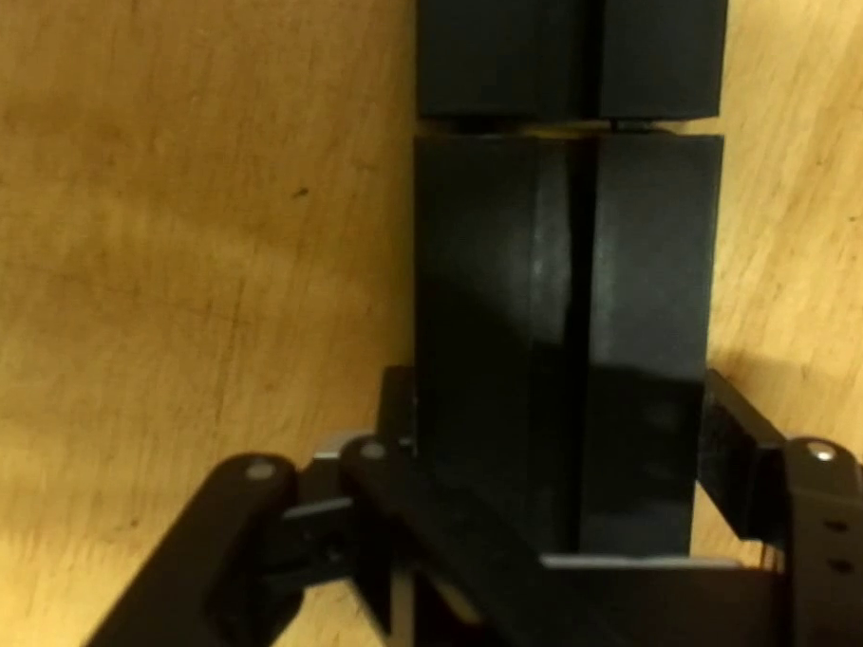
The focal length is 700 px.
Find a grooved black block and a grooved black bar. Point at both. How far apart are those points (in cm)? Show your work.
Grooved black block: pixel (553, 41), depth ≈ 14.4 cm
Grooved black bar: pixel (659, 169), depth ≈ 13.9 cm
Gap in the image plane ≈ 3.4 cm
Depth gap = 14.4 - 13.9 = 0.5 cm
Straight-line distance = √(gap in the image plane² + depth gap²) = √(3.4² + 0.5²) = 3.4 cm
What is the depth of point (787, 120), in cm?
16.1
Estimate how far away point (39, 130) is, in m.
0.154
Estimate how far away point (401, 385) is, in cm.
15.0
